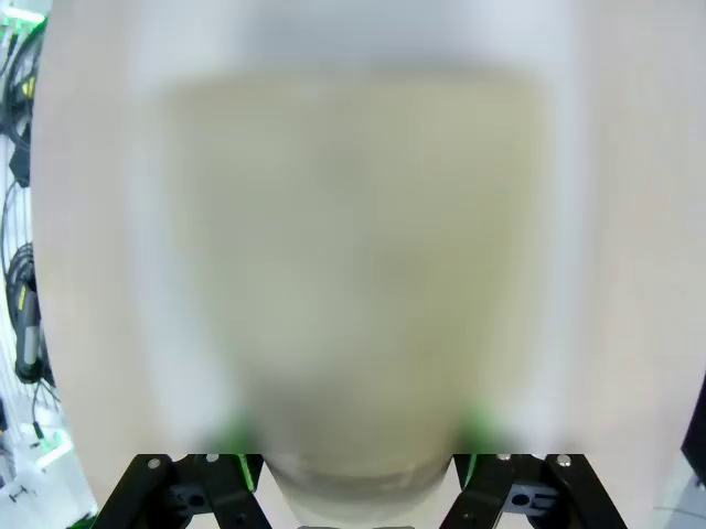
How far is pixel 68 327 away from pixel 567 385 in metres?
0.41

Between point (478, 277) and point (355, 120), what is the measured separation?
0.12m

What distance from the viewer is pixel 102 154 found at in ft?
0.84

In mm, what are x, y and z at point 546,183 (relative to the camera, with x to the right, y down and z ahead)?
(113, -55, 217)

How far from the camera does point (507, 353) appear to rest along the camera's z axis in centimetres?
20.8

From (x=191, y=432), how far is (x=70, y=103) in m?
0.29

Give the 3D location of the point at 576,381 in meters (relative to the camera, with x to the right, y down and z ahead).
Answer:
(0.149, 0.072, 0.238)

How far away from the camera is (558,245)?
223 millimetres

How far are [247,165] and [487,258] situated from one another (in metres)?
0.14

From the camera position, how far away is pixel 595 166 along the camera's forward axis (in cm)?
21.0

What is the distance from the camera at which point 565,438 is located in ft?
0.81

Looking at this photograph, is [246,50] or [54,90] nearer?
[246,50]

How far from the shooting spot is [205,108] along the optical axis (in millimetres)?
237

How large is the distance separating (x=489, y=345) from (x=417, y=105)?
0.14 meters

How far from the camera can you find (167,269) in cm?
23.1

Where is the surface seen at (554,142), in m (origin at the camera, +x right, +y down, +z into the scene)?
(0.118, -0.080, 0.212)

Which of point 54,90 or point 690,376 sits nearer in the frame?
point 690,376

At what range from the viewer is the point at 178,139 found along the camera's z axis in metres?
0.24

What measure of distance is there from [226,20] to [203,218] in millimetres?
142

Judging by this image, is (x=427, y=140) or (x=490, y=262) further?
(x=427, y=140)

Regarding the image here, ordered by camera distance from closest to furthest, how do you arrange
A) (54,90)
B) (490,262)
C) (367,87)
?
1. (490,262)
2. (367,87)
3. (54,90)

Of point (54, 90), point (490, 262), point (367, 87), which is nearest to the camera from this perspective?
point (490, 262)

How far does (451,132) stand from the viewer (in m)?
0.22
